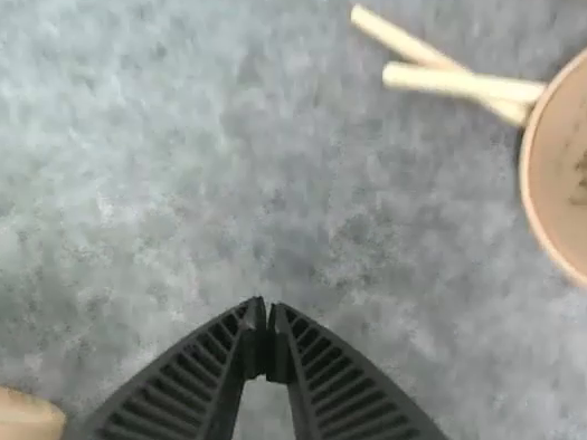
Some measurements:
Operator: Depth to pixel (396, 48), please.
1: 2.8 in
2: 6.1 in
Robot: 2
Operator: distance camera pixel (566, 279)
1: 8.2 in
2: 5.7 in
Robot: 2
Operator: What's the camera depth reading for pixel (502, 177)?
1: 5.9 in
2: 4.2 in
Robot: 1
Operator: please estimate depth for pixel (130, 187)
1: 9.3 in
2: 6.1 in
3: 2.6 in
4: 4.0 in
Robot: 2
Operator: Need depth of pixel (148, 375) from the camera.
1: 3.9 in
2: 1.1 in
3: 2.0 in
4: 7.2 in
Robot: 1
